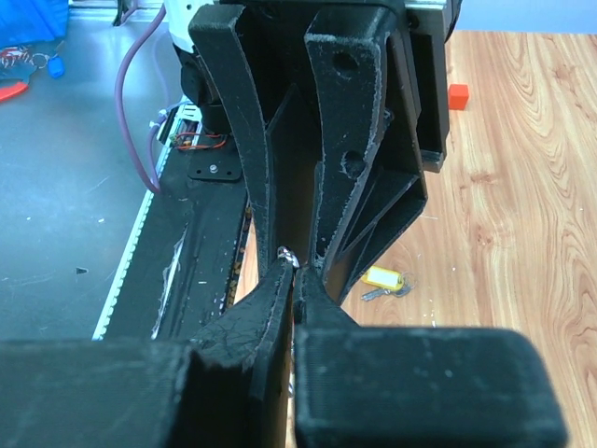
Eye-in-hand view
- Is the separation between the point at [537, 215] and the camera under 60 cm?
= yes
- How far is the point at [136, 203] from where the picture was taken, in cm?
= 50.7
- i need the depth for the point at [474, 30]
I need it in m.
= 0.665
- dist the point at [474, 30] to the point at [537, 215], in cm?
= 37.5
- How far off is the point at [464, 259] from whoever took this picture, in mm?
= 444
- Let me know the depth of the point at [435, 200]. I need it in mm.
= 487
